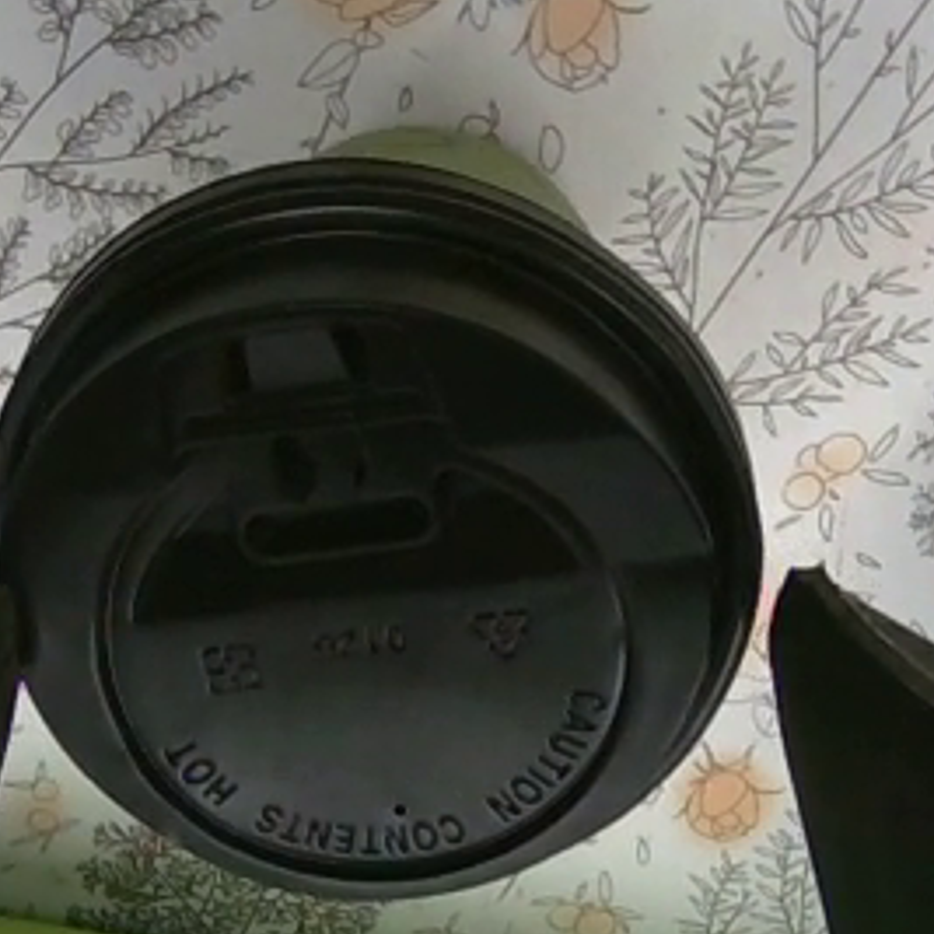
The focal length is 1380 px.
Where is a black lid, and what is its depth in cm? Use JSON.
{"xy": [379, 554], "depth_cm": 14.7}
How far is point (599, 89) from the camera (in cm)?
24.3
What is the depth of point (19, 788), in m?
0.310
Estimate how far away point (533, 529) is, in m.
0.145
